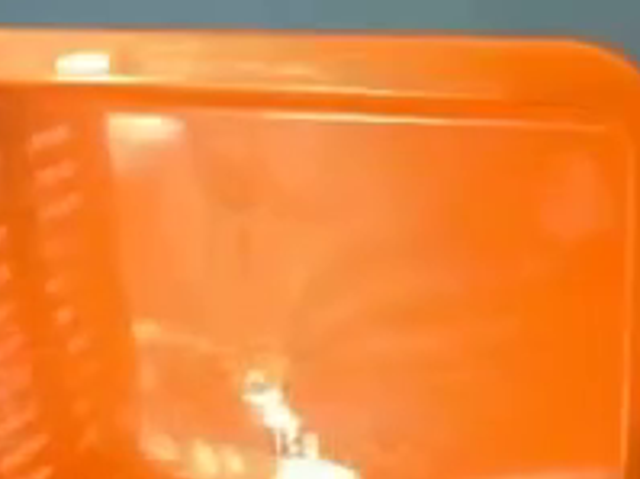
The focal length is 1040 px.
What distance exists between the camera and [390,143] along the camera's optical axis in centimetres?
16.7

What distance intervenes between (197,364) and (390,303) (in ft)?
0.132

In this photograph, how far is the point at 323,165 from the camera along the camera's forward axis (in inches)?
6.82

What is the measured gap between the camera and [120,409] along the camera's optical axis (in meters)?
0.202

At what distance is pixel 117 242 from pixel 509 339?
0.073 meters

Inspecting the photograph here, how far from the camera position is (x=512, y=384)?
166 mm

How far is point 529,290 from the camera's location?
0.162 meters

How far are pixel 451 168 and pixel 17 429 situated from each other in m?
0.096

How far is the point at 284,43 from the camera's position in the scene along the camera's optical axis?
0.289 feet

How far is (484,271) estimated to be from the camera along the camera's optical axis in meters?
0.165

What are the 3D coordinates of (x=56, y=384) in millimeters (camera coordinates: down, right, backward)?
(27, -47, -202)

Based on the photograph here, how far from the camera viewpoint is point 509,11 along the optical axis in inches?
9.64

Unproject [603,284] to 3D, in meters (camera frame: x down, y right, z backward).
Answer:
(0.007, 0.043, -0.156)

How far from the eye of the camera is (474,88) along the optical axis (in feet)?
0.262

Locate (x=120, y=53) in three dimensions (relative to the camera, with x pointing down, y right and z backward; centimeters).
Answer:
(-1.6, -1.6, -9.6)
